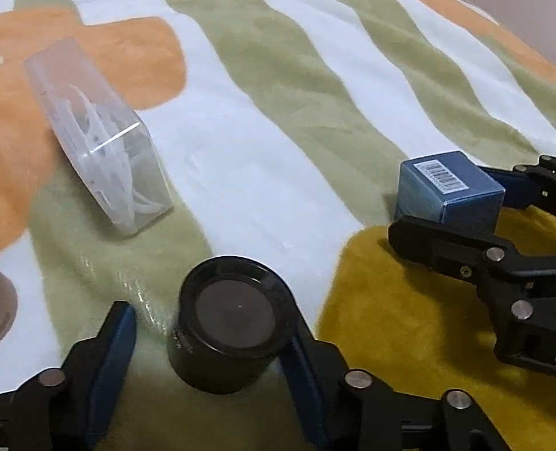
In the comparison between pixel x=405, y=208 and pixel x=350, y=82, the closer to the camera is pixel x=405, y=208.
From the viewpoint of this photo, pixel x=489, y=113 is 26.7 cm away.
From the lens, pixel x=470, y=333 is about 13.8 cm away.
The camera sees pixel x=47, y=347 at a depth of 9.7 cm.
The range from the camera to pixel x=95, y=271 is 11.7 cm.
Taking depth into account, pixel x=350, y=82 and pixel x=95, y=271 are 20.1 cm apart.
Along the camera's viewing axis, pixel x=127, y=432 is 9.0 cm out.
